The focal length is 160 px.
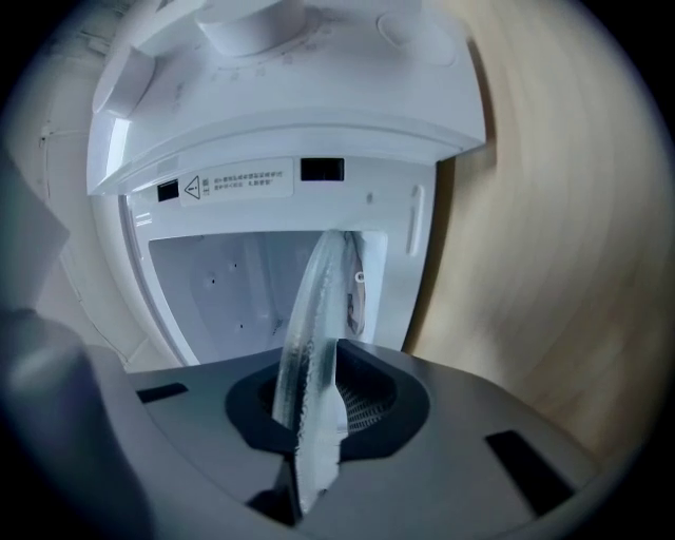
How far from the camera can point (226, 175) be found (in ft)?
0.23

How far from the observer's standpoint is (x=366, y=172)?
2.98 inches

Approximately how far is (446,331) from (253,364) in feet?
0.40

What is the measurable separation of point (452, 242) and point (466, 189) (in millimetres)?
34

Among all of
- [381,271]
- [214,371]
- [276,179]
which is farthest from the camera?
[381,271]

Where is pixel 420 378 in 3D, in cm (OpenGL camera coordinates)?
(3.7, -5.0, -5.9)

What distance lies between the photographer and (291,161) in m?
0.07

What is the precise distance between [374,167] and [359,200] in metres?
0.02

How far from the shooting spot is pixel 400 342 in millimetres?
122

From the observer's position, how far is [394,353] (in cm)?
8.3

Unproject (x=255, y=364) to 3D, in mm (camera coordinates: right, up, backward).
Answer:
(-40, -48, -66)

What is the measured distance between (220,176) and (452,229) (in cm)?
14.3

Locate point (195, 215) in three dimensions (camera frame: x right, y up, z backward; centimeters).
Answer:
(-8.7, 3.1, -7.6)

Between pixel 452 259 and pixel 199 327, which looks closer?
pixel 452 259

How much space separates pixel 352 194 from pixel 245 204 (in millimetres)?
59

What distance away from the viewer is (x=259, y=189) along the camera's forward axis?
75mm

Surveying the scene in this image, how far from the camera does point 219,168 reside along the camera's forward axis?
0.07 m

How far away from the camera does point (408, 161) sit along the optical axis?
0.242 feet

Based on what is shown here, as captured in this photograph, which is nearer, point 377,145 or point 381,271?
point 377,145

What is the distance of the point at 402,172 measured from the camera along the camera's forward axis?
0.08 meters

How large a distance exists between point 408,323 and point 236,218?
13.9 cm

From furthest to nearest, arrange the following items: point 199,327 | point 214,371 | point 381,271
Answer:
point 199,327
point 381,271
point 214,371

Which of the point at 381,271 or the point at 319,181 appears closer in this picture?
the point at 319,181
